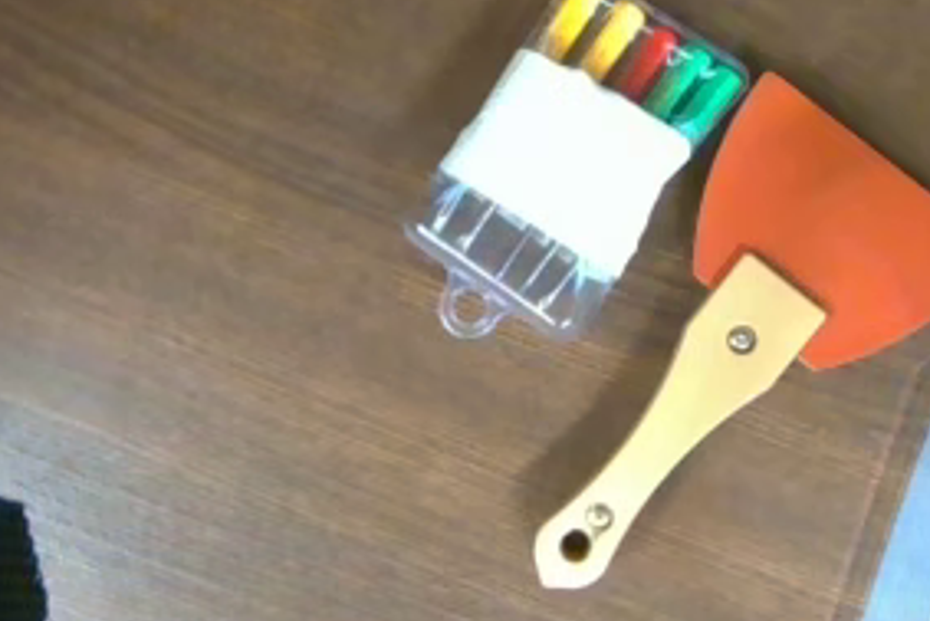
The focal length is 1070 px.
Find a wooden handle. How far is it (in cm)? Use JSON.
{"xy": [757, 320], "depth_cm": 35.6}
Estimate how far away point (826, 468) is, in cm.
36.7
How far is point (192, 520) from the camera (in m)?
0.380
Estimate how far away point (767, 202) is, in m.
0.360
